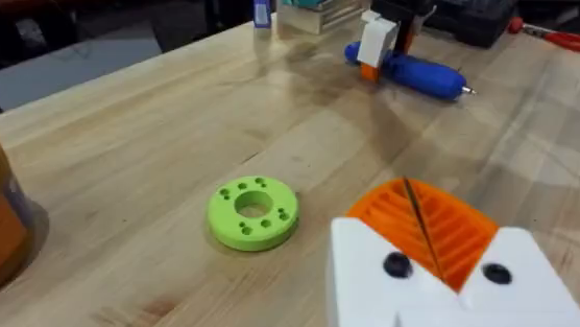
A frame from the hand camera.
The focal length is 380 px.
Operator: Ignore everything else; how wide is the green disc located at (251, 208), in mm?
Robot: Best guess: 87 mm.
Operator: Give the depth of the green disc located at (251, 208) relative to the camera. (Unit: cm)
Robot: Around 39.5 cm.
